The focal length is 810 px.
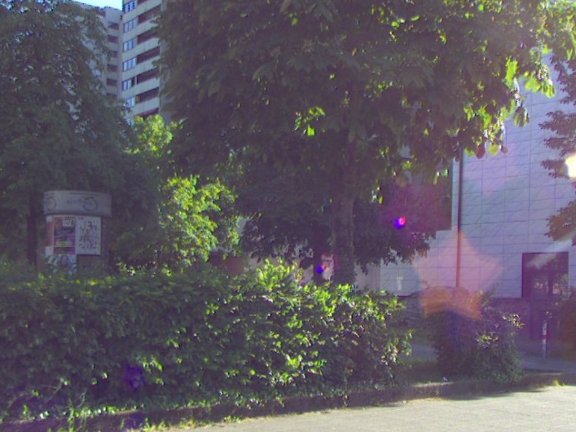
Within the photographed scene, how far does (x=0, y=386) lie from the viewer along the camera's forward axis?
7274 millimetres

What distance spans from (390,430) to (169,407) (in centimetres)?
230

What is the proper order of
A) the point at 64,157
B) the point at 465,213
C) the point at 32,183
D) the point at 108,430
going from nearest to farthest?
the point at 108,430 → the point at 32,183 → the point at 64,157 → the point at 465,213

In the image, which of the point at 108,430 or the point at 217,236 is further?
the point at 217,236

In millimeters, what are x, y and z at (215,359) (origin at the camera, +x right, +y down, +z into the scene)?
(-824, 1552, 9016)

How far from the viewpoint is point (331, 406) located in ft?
32.2

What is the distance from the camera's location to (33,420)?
7165mm

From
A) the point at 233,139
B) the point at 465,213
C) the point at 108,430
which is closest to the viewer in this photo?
the point at 108,430

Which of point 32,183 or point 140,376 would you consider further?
point 32,183

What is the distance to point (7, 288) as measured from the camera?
7.37 meters

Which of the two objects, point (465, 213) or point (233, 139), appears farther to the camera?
point (465, 213)

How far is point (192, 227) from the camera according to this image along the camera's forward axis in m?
34.8

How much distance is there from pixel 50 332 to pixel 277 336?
3.01m

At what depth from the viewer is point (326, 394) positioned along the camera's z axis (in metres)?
9.92

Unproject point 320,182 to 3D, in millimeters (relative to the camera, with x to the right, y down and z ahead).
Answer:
(476, -478, 12522)

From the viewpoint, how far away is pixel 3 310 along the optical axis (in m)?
7.22

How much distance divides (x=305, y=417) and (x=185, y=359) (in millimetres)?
1477

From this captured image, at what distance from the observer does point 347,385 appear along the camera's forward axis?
10.3 m

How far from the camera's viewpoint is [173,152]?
14828mm

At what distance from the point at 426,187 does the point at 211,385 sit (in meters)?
72.7

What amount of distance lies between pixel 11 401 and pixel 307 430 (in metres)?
2.93

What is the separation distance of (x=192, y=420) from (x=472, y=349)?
591 cm

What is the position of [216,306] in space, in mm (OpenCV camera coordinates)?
(-814, 987, 9034)
